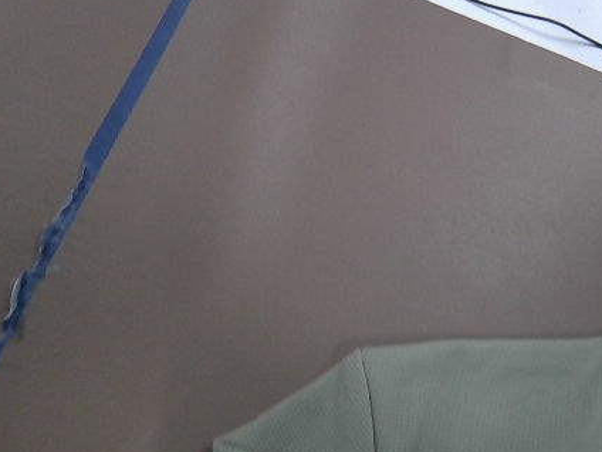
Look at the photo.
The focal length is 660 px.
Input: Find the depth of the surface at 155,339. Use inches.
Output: 11.4
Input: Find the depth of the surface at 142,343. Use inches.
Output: 11.3
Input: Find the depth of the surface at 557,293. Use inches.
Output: 13.6
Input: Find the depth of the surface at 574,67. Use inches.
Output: 16.9
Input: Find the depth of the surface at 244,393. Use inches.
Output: 11.3
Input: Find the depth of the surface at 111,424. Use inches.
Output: 10.7
